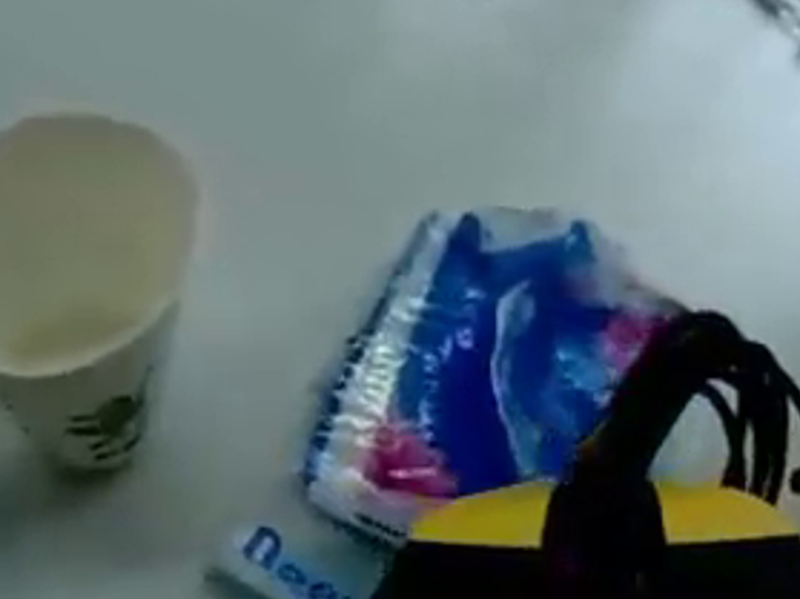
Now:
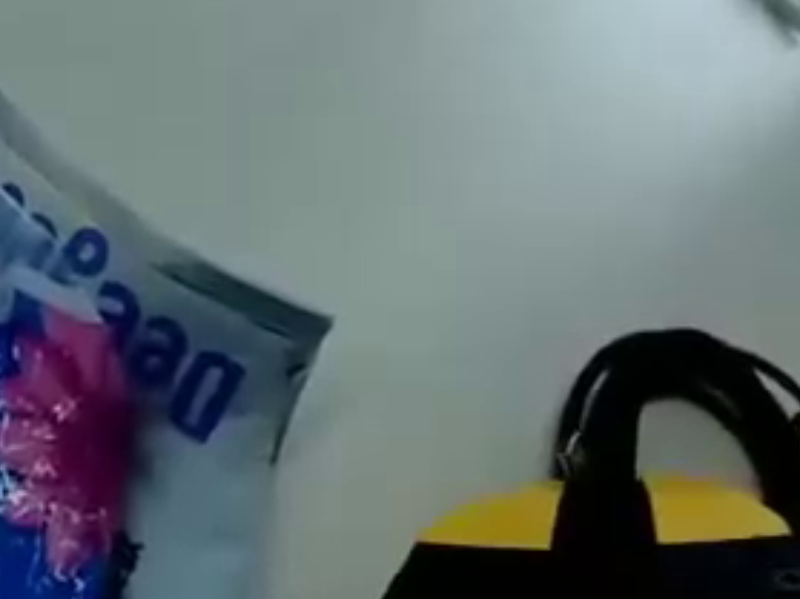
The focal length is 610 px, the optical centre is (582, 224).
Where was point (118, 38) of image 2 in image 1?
[566, 197]
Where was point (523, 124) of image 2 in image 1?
[740, 257]
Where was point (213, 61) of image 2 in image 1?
[610, 214]
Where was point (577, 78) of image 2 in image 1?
[761, 232]
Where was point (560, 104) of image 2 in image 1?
[755, 247]
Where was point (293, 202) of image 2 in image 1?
[659, 284]
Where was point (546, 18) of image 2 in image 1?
[741, 194]
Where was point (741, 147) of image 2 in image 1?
out of view
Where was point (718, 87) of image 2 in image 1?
out of view
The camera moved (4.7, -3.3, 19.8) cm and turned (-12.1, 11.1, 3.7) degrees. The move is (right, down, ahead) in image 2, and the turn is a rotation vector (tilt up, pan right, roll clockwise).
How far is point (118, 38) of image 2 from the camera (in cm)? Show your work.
Same point in image 1: (566, 197)
Lens distortion: too large to triangulate
Depth by eye ≈ 12.1 cm
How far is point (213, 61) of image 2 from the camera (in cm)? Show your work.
Same point in image 1: (610, 214)
Lens distortion: too large to triangulate
Depth by eye ≈ 14.0 cm
